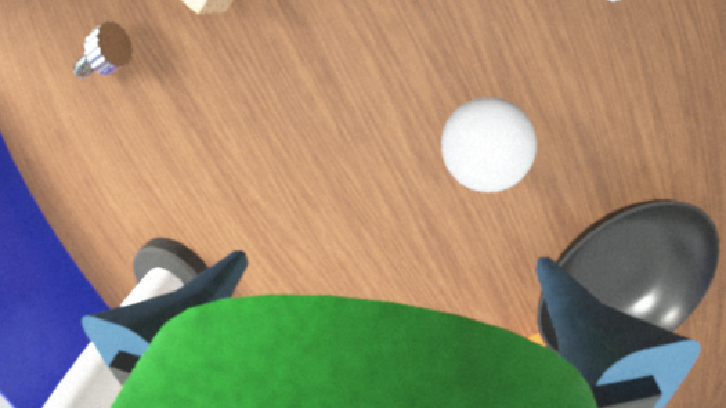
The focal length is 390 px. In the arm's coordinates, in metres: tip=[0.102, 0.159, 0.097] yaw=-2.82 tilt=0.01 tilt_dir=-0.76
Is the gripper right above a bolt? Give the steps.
Bolt: pixel (104, 51)
Spot straight below the gripper: (409, 115)
Error right in the picture ~ -0.213 m
Error up in the picture ~ 0.062 m
Picture right, in the arm's axes = (cos(yaw), sin(yaw)) = (cos(-2.82), sin(-2.82)) = (-0.949, -0.316)
Picture up, in the arm's axes = (-sin(yaw), cos(yaw)) = (0.316, -0.949)
Move = error right * picture right + error up * picture up = -0.213 * (-0.949, -0.316) + 0.062 * (0.316, -0.949) = (0.222, 0.008) m
New position = tip + move = (0.102, 0.159) + (0.222, 0.008) = (0.324, 0.167) m
Length of the move = sqrt(0.222**2 + 0.008**2) = 0.222 m
Lined up (within 0.02 m)? 0.222 >= 0.02, so no
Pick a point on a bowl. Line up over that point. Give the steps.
Bowl: pixel (643, 263)
Spot straight below the gripper: (409, 115)
Error right in the picture ~ 0.201 m
Error up in the picture ~ -0.127 m
Picture right, in the arm's axes = (cos(yaw), sin(yaw)) = (cos(-2.82), sin(-2.82)) = (-0.949, -0.316)
Picture up, in the arm's axes = (-sin(yaw), cos(yaw)) = (0.316, -0.949)
Move = error right * picture right + error up * picture up = 0.201 * (-0.949, -0.316) + (-0.127) * (0.316, -0.949) = (-0.231, 0.057) m
New position = tip + move = (0.102, 0.159) + (-0.231, 0.057) = (-0.129, 0.216) m
Length of the move = sqrt((-0.231)**2 + 0.057**2) = 0.238 m
Lined up before the move (within 0.02 m)? 0.238 >= 0.02, so no
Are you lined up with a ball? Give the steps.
Ball: pixel (488, 144)
Spot straight below the gripper: (409, 115)
Error right in the picture ~ 0.044 m
Error up in the picture ~ -0.001 m
Picture right, in the arm's axes = (cos(yaw), sin(yaw)) = (cos(-2.82), sin(-2.82)) = (-0.949, -0.316)
Picture up, in the arm's axes = (-sin(yaw), cos(yaw)) = (0.316, -0.949)
Move = error right * picture right + error up * picture up = 0.044 * (-0.949, -0.316) + (-0.001) * (0.316, -0.949) = (-0.042, -0.013) m
New position = tip + move = (0.102, 0.159) + (-0.042, -0.013) = (0.060, 0.146) m
Length of the move = sqrt((-0.042)**2 + (-0.013)**2) = 0.044 m
Lined up (within 0.02 m)? 0.044 >= 0.02, so no
